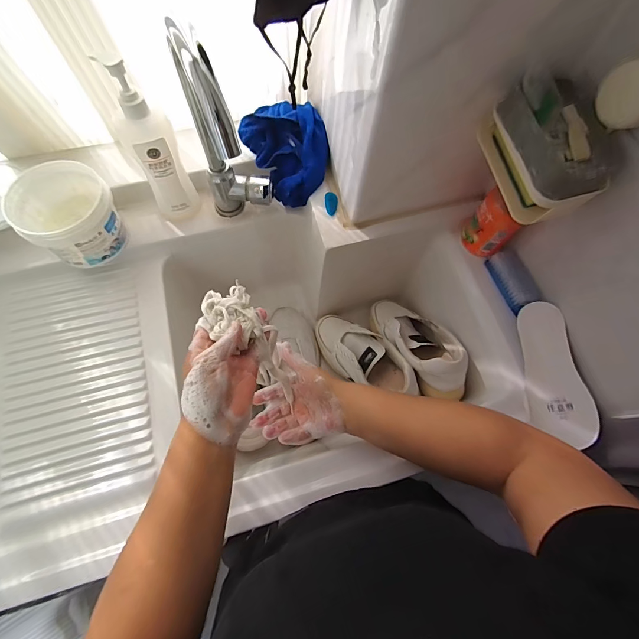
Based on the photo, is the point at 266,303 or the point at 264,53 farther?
the point at 266,303

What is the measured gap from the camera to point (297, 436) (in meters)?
0.444

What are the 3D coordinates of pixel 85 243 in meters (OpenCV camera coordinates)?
(-0.319, -0.104, 0.473)

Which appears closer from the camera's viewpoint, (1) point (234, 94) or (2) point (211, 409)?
(2) point (211, 409)

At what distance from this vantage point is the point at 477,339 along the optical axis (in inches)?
21.20

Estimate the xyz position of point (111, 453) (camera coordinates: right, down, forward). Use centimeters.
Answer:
(-26.5, 17.1, 44.2)

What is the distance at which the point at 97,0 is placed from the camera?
1.340ft

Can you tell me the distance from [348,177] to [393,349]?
0.894ft

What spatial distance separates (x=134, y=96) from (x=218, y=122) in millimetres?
189

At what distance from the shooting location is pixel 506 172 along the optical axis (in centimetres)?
40.2

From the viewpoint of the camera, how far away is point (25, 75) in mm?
453

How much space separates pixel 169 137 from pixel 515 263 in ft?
1.718

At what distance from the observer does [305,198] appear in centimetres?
55.5

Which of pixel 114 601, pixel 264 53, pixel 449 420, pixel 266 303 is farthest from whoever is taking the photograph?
pixel 266 303

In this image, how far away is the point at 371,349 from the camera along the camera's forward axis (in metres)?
0.583

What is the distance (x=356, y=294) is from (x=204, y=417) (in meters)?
0.457

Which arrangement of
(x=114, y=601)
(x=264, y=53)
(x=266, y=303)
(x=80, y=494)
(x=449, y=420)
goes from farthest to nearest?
(x=266, y=303), (x=264, y=53), (x=80, y=494), (x=449, y=420), (x=114, y=601)

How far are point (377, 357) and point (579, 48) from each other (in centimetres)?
43.9

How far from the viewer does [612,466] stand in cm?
43.5

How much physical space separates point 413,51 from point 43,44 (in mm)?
454

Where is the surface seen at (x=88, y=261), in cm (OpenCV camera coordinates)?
(-33.4, -8.4, 50.2)

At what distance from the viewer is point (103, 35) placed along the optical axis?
1.417 feet
